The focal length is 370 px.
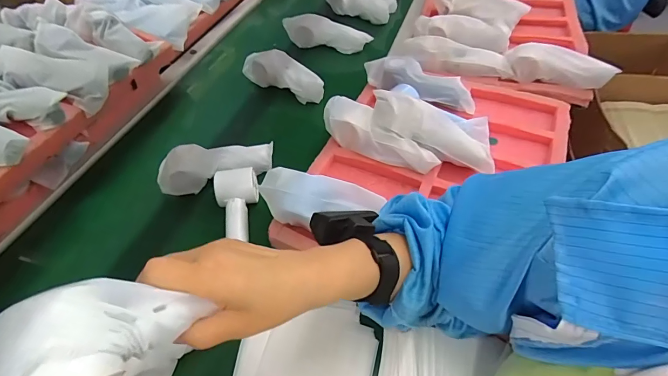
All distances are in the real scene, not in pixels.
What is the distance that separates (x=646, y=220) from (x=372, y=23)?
0.824 meters

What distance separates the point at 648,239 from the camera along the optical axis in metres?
0.183

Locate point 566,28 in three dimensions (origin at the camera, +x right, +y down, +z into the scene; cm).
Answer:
(49.3, -34.0, 80.1)

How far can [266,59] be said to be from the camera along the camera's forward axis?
722 millimetres

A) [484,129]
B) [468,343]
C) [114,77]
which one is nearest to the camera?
[468,343]

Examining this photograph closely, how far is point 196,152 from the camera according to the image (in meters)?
0.550

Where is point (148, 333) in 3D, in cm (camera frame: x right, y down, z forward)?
(-11.8, 9.2, 23.3)

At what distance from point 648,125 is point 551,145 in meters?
0.707

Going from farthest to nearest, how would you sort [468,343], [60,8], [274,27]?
[274,27]
[60,8]
[468,343]

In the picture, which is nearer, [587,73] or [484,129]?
[484,129]

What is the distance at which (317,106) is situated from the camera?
0.715 m

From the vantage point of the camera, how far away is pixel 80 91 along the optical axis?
56.4 centimetres

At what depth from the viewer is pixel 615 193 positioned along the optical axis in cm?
20.4

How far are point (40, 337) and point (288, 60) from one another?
24.45 inches

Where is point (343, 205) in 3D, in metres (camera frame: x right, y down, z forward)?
(0.012, 0.022, 0.464)

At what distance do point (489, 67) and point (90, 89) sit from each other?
2.214ft

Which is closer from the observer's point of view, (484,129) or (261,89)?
(484,129)

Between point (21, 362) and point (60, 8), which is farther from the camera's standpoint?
point (60, 8)

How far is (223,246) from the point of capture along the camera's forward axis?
281 mm

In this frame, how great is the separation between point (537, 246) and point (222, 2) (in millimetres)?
927

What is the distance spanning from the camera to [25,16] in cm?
69.4

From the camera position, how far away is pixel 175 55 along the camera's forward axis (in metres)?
0.797

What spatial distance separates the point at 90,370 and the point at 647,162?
318 mm
